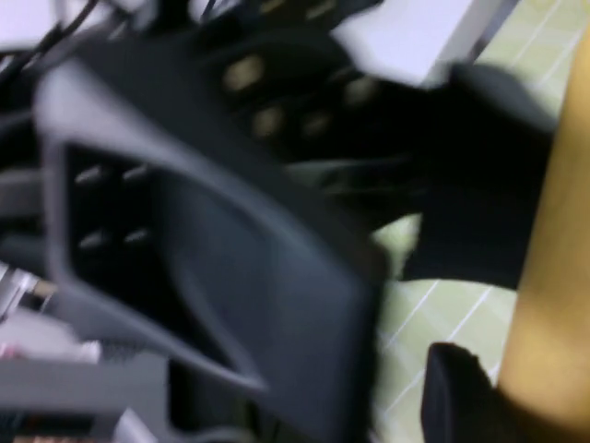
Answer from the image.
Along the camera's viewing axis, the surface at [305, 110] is 4.9 inches out.
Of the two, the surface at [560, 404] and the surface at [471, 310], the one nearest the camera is the surface at [560, 404].
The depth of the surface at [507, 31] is 18.0 inches.
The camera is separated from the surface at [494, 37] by 18.3 inches.
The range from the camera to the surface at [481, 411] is 3.4 inches.
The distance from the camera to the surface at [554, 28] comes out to 16.6 inches.
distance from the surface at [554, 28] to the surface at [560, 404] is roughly 16.0 inches
